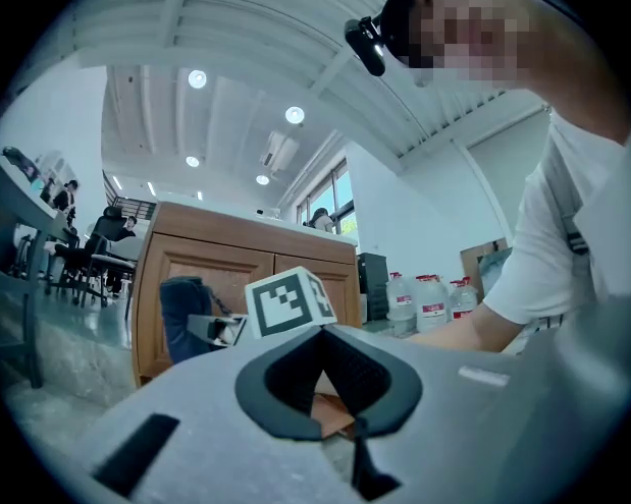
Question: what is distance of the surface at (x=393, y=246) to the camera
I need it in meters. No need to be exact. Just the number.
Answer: 2.5

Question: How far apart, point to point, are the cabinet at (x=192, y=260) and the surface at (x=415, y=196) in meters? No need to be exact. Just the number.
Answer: 2.9

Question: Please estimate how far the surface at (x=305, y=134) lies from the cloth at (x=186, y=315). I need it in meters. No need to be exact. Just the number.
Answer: 6.1

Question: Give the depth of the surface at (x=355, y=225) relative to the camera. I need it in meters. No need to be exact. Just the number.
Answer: 3.9

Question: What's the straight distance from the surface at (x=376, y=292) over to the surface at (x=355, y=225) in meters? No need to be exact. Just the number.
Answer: 2.4

